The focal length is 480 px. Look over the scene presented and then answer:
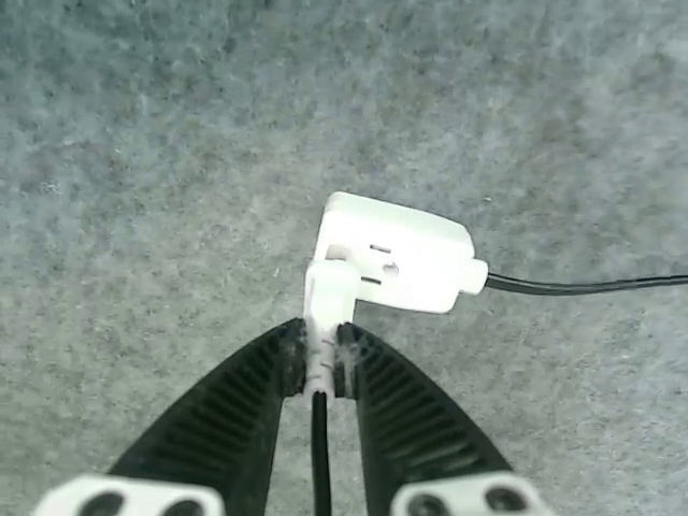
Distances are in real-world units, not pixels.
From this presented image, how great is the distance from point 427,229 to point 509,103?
0.045 metres

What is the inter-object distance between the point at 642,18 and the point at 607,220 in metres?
0.062

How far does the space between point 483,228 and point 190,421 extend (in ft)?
0.375

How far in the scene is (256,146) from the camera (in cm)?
15.7

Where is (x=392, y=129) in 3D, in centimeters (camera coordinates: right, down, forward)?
(1.2, -4.1, 15.3)

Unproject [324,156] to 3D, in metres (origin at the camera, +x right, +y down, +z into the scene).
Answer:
(-0.010, -0.033, 0.158)

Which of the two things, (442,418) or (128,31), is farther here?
(128,31)

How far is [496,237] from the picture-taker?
0.168 m

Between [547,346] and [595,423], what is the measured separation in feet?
0.157

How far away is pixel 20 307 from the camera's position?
0.191 meters

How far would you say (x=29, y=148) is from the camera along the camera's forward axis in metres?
0.161

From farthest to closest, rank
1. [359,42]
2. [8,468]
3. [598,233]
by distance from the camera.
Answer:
[8,468] > [598,233] > [359,42]

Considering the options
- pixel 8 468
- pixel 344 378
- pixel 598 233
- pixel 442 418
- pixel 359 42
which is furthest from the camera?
pixel 8 468

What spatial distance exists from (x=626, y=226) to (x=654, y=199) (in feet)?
0.039

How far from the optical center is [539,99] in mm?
147

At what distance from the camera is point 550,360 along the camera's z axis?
0.630 ft

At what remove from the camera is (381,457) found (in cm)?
8.8

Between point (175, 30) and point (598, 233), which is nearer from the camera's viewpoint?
point (175, 30)

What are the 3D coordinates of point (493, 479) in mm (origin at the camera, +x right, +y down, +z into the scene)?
(22, 35, 77)

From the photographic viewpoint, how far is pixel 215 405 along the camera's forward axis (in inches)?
3.76

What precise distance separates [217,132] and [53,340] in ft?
0.380

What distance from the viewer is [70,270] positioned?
0.182 metres

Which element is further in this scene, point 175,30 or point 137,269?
point 137,269
